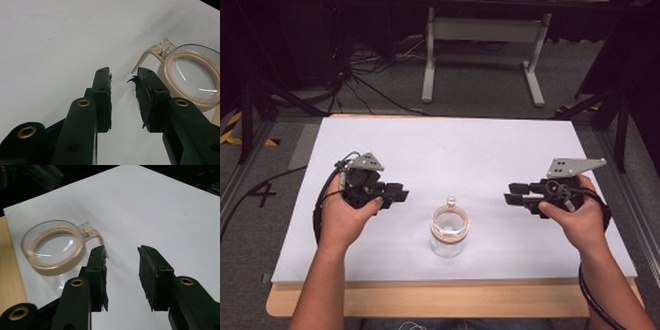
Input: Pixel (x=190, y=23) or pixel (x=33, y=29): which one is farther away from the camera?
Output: pixel (x=190, y=23)
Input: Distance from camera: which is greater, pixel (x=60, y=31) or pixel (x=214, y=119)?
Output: pixel (x=60, y=31)
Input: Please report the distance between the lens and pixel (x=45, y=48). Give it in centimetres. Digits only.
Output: 27.0
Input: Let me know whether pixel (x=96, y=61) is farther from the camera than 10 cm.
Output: Yes.
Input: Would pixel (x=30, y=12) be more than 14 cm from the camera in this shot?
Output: Yes.
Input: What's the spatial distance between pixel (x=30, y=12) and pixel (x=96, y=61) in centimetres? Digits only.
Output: 18.4
